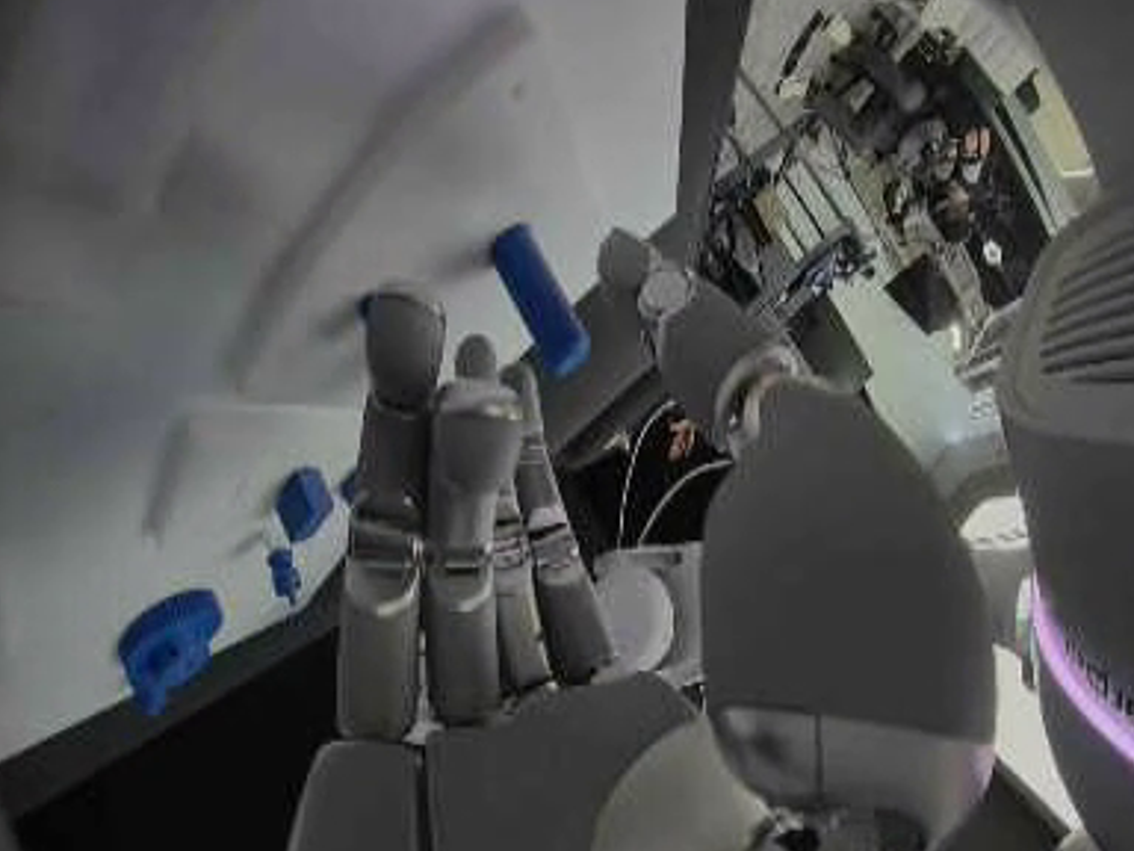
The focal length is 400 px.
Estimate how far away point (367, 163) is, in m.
0.068
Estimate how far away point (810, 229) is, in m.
2.535
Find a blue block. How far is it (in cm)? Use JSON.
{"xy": [305, 500], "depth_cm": 12.2}
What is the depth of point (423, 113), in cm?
6.8
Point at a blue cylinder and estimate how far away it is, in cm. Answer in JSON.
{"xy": [550, 317], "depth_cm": 11.7}
